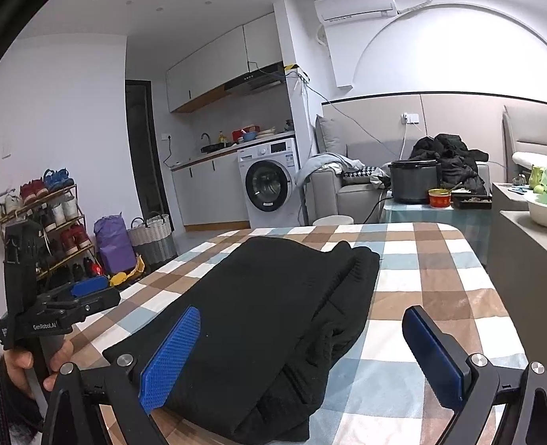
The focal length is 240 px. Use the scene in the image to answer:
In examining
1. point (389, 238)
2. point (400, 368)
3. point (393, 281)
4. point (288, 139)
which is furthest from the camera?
point (288, 139)

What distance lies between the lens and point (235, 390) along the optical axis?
17.6 cm

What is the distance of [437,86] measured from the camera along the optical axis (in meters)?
2.143

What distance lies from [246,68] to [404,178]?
2483mm

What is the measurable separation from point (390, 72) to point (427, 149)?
3.886ft

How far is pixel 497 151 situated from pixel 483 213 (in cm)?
214.5

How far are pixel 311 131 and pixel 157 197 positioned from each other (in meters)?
2.404

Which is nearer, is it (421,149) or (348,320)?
(348,320)

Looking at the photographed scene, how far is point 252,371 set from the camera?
0.659 feet

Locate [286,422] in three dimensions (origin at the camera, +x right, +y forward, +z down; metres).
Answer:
(0.005, 0.143, 0.155)

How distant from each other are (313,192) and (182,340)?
6.644 feet

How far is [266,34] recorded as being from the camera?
2384 millimetres

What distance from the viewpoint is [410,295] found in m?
0.305

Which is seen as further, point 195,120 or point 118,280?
point 195,120

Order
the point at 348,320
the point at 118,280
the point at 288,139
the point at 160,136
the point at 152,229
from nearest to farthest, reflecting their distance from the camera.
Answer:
the point at 348,320 < the point at 118,280 < the point at 152,229 < the point at 288,139 < the point at 160,136

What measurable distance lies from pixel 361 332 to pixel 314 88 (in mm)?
2920

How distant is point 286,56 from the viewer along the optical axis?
2.167 metres

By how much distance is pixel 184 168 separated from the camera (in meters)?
3.357

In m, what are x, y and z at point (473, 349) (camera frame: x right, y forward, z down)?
(0.214, 0.168, 0.135)

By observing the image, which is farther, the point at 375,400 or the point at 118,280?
the point at 118,280

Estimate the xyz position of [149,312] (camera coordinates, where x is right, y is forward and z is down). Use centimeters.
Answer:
(-24.8, 40.9, 16.8)

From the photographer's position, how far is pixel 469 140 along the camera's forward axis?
209.1 centimetres

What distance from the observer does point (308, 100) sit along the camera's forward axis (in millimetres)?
2289
